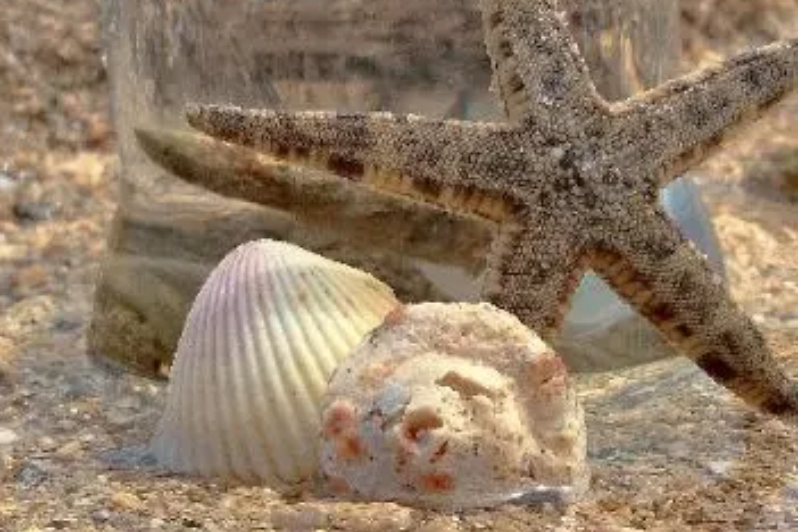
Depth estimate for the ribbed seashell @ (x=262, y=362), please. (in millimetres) 311 mm
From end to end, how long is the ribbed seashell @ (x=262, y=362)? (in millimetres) 30 mm
